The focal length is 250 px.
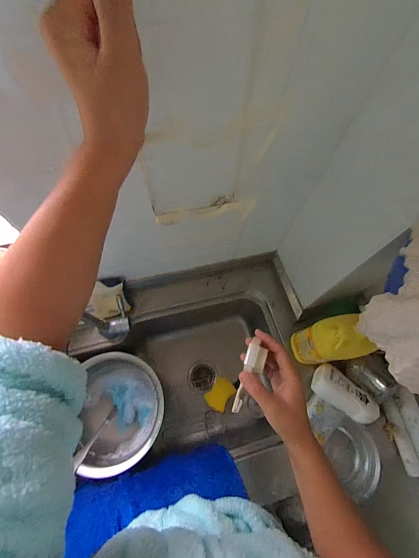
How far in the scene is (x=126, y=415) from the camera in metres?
0.746

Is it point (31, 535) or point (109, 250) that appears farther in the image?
point (109, 250)

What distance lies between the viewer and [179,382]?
0.859 meters

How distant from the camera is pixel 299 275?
695mm

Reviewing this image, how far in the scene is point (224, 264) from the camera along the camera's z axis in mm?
785

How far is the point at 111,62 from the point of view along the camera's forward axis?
165 millimetres

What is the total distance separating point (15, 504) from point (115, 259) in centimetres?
56.3

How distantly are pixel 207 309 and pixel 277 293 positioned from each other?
28.1 cm

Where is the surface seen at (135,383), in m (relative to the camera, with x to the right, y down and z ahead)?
(-0.234, 0.329, 0.782)

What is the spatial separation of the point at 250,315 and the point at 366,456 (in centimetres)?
48.2

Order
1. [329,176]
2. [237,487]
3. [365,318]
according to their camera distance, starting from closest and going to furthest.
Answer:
1. [365,318]
2. [329,176]
3. [237,487]

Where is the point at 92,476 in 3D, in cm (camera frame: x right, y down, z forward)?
(-28.5, 48.1, 60.7)

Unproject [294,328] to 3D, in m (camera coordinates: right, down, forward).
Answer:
(0.251, 0.146, 0.734)

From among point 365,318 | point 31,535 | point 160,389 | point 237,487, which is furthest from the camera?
point 160,389

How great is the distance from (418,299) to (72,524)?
76.3 centimetres

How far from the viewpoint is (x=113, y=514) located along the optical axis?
0.540 meters

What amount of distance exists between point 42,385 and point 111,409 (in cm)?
64.6

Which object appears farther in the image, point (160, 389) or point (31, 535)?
point (160, 389)

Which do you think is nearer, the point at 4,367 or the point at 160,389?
the point at 4,367

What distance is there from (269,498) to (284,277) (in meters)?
0.545

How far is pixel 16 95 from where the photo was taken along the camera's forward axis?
0.528m

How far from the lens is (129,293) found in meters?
0.717

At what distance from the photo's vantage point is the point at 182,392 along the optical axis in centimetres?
85.0
